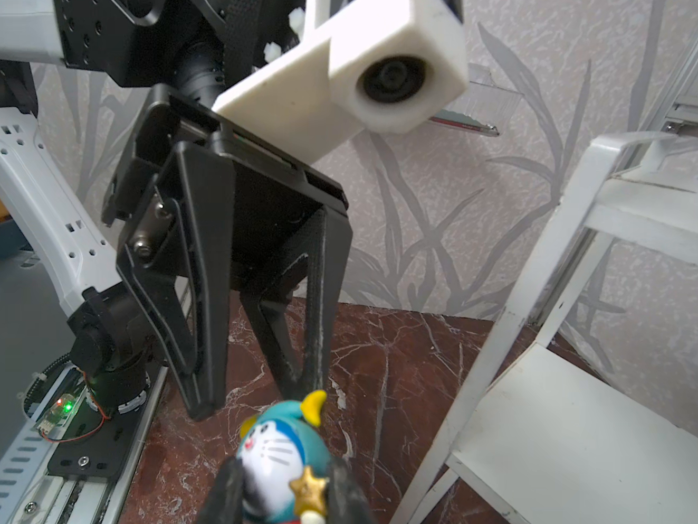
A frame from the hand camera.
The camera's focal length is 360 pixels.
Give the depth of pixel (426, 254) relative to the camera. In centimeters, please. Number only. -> 75.7
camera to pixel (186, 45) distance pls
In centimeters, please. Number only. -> 19.7
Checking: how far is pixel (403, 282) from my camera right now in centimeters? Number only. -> 77.7
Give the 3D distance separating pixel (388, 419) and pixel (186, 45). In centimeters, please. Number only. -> 45.1
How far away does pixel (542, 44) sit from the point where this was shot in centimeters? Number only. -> 62.0
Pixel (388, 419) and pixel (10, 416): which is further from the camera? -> pixel (388, 419)
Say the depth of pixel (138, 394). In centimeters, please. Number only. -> 38.0
